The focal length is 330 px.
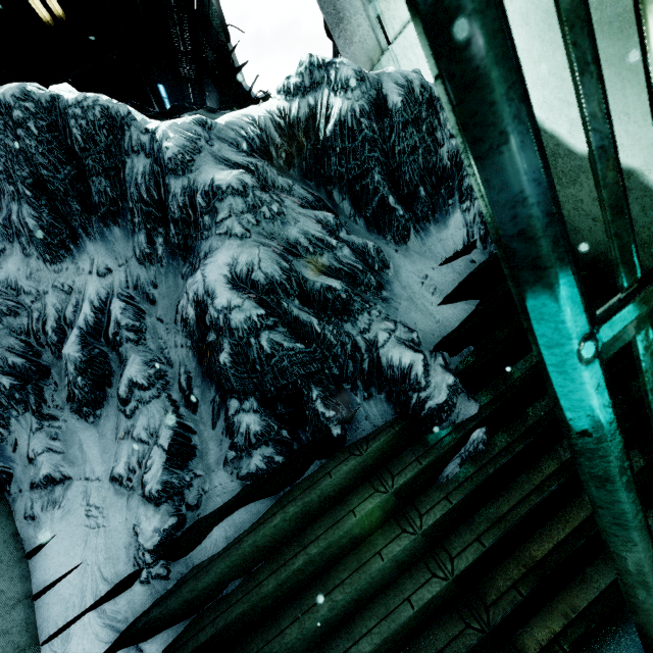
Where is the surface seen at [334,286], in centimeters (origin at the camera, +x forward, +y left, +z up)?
(167, -4, 21)

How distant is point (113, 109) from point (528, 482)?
284cm

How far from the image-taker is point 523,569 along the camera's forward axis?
4.84 feet

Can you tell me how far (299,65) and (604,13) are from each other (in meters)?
1.38

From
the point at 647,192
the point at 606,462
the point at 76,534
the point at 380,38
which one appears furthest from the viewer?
the point at 380,38

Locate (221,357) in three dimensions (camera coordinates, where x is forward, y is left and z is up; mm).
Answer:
(1523, 488, -145)

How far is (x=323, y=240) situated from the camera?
1.74 metres

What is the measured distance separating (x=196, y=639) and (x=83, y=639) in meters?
0.57

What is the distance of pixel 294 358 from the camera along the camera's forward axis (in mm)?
1610

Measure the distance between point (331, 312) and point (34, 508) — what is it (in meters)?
1.99

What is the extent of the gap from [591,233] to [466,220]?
683 millimetres

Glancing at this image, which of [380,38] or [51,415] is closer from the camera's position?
[51,415]

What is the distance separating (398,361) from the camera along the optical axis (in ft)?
5.76

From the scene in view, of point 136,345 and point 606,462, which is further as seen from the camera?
point 136,345

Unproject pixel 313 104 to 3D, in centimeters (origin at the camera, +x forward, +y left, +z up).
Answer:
(186, 7, 126)

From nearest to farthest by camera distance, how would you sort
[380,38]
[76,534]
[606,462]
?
[606,462] → [76,534] → [380,38]

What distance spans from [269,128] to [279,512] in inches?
82.9

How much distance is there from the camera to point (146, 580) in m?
1.65

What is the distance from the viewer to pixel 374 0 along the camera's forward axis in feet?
7.27

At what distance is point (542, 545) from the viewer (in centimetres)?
151

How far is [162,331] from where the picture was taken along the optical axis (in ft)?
6.14

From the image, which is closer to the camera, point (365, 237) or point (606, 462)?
point (606, 462)

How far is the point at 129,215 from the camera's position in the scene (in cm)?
185
